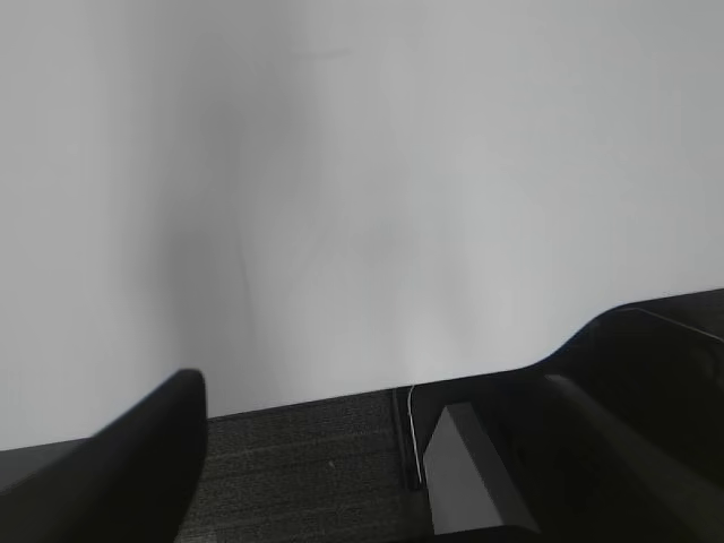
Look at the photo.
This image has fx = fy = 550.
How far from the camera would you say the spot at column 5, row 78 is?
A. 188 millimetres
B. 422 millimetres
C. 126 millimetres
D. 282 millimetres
D. 282 millimetres
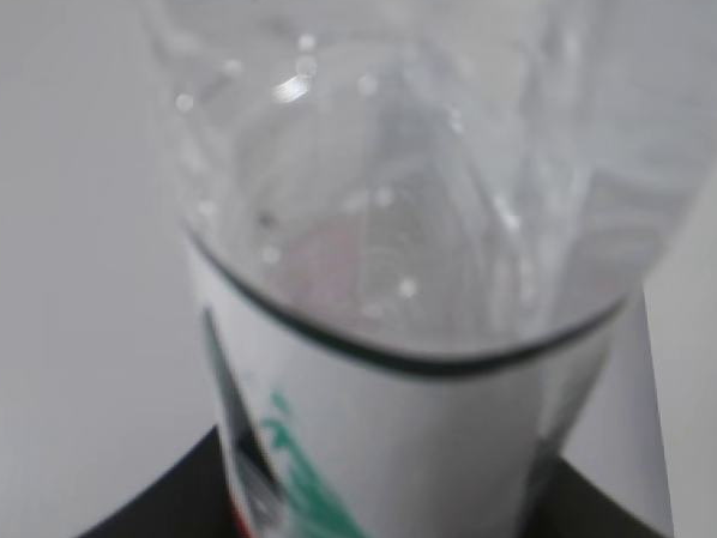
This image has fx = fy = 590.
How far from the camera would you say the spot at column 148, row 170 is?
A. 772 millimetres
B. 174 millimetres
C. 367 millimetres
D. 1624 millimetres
C. 367 millimetres
